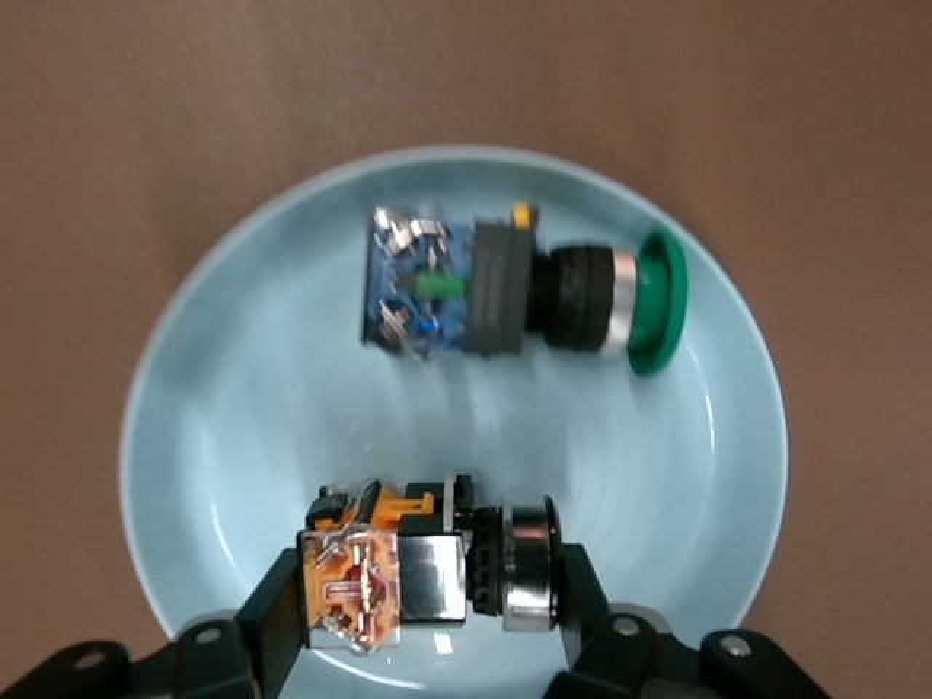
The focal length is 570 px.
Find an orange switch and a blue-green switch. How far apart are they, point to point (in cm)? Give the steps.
Orange switch: at (423, 561), depth ≈ 14.2 cm
Blue-green switch: at (503, 284), depth ≈ 13.6 cm
Offset in the image plane ≈ 7.2 cm
Depth offset = 14.2 - 13.6 = 0.6 cm
Distance = √(offset in the image plane² + depth offset²) = √(7.2² + 0.6²) = 7.2 cm
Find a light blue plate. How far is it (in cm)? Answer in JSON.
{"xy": [219, 437], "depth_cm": 16.7}
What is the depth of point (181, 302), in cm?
14.1
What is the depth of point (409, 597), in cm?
14.2
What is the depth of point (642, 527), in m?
0.182
